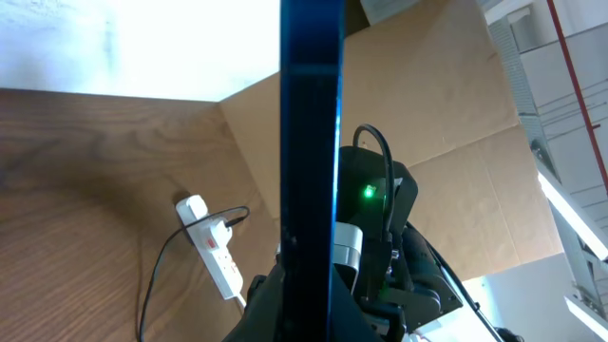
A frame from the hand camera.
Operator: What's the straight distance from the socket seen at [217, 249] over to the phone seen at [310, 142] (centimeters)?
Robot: Approximately 55.0cm.
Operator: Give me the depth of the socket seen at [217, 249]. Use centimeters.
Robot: 55.8cm from the camera.
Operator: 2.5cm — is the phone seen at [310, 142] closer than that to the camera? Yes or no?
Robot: no
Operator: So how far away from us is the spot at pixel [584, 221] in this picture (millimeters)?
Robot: Depth: 2586mm.
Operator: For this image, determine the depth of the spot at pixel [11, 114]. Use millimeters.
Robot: Maybe 346mm.
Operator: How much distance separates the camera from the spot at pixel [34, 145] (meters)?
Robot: It's about 0.356m away.
